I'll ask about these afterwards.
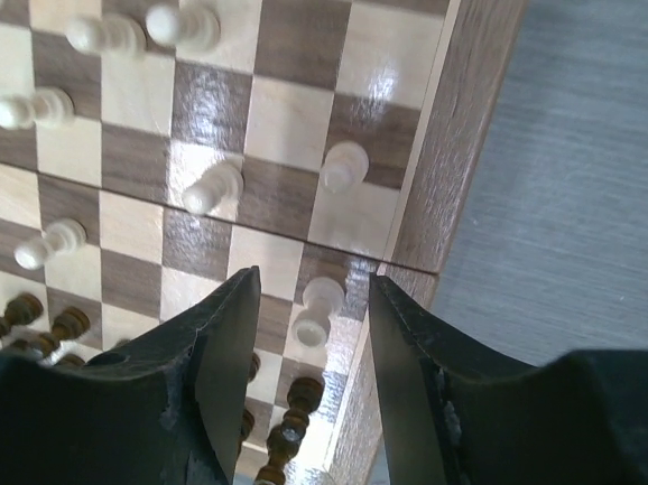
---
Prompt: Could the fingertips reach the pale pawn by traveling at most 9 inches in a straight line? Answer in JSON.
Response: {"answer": true}

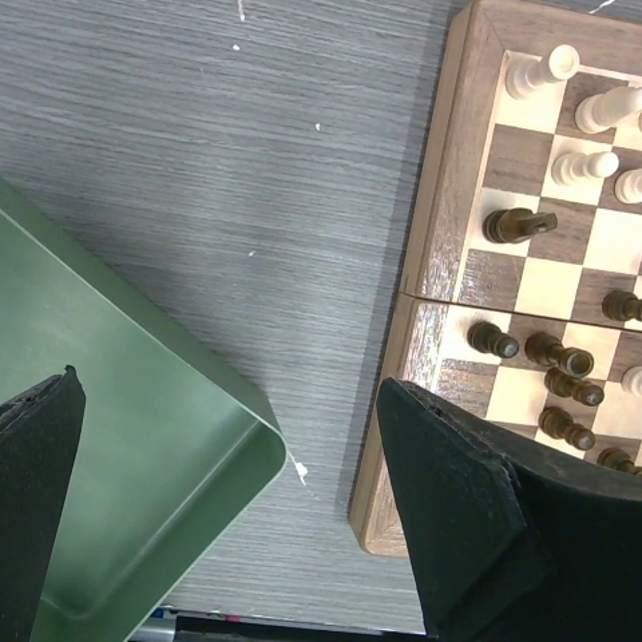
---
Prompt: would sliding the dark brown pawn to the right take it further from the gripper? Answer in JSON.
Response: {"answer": true}

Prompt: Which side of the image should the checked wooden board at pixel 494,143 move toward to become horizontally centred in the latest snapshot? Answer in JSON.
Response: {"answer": "left"}

